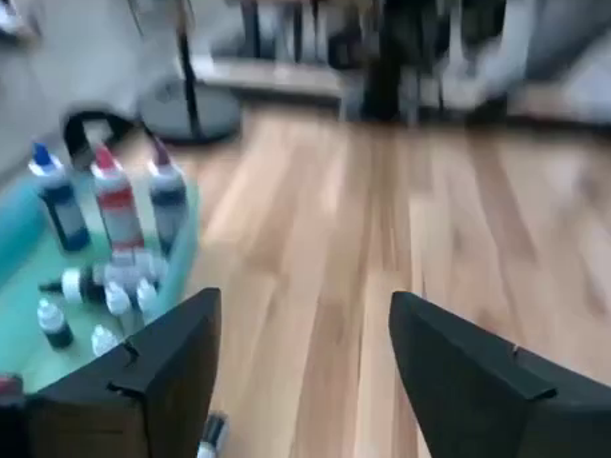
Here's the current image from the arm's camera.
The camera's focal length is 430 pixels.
What's the grasp width for the bottle near x=114, y=191? Report lengths in cm. A rough figure will do.

3 centimeters

how long is the bottle near x=114, y=191 actually, not in the image
Report lengths in cm. A rough figure will do.

Roughly 10 centimeters at its longest.

